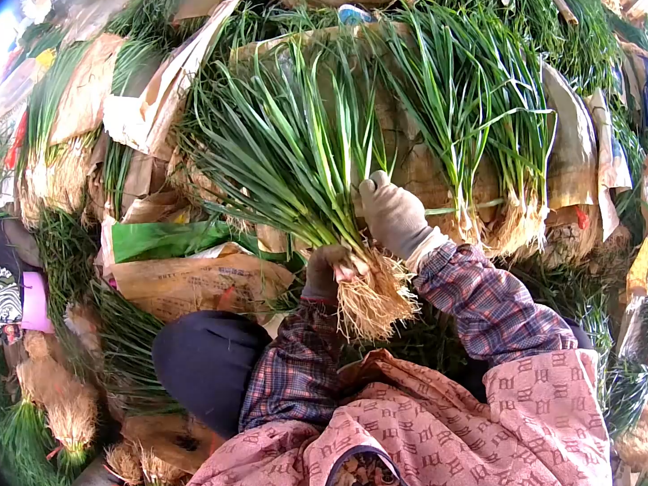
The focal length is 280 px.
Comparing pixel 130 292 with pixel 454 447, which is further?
pixel 130 292

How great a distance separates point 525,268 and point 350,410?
58.2 centimetres

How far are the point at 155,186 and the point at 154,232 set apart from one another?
12.4 centimetres

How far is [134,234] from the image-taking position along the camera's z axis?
49.7 cm

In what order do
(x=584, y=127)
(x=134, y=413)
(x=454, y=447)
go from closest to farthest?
(x=454, y=447) < (x=584, y=127) < (x=134, y=413)

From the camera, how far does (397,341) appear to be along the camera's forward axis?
60.4 centimetres

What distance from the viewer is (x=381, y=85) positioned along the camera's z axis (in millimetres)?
469

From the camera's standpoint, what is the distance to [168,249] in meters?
0.60

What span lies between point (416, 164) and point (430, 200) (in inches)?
2.84

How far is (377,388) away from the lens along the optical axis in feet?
1.21

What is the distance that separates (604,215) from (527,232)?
0.26m

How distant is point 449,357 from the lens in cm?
59.1

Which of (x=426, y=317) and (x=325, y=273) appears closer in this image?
(x=325, y=273)

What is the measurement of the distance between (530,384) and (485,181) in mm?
394

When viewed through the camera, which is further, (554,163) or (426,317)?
(426,317)

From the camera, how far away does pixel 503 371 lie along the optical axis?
0.749 ft

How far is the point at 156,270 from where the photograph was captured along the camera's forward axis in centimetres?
56.2

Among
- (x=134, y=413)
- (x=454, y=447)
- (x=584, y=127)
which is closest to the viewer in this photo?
(x=454, y=447)

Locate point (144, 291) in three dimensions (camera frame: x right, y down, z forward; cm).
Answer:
(-46.9, 12.3, 59.4)

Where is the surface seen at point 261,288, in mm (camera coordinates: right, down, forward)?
(-159, 112, 671)

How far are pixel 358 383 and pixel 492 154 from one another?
502mm

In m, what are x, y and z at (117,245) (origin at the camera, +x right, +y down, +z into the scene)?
(-0.457, 0.004, 0.479)

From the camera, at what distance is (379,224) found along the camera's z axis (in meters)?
0.36
